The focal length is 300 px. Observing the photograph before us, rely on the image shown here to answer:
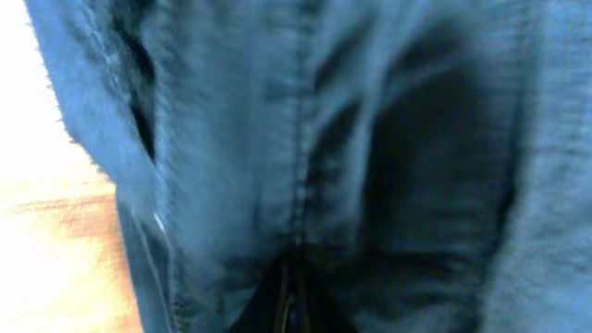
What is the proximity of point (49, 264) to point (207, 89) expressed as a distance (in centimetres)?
7.5

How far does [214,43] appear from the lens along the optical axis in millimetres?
79

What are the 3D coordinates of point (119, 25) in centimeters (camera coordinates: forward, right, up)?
(7.3, -4.4, 3.5)

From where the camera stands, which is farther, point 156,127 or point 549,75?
point 549,75

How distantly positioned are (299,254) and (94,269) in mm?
70

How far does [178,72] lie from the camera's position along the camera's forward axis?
0.260 ft

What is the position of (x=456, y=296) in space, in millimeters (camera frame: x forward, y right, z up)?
(118, 63, -51)

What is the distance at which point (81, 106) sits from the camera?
0.079 meters

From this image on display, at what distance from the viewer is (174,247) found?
0.089 meters

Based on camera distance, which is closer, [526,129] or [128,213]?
[128,213]

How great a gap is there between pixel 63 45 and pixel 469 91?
0.121m

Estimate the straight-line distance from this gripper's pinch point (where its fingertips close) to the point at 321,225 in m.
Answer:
0.018

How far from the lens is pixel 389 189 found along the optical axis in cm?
10.2

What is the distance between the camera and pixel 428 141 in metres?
0.102

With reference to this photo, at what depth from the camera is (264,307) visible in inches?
2.50

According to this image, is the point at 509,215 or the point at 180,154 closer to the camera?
the point at 180,154

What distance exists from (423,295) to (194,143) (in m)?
0.100

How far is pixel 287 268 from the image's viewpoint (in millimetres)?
89

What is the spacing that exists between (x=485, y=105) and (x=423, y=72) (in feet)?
0.095

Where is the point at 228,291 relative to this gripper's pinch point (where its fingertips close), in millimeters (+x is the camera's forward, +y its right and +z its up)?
(1, -21, -6)

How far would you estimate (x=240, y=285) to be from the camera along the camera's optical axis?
9.7 centimetres

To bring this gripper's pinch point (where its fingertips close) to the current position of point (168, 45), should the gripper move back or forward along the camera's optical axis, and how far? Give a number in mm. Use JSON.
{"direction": "back", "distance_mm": 19}

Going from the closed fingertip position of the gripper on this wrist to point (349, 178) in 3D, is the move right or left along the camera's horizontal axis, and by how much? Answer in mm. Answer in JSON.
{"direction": "right", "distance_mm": 18}

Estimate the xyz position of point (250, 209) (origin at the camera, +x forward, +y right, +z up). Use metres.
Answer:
(0.091, -0.014, -0.013)
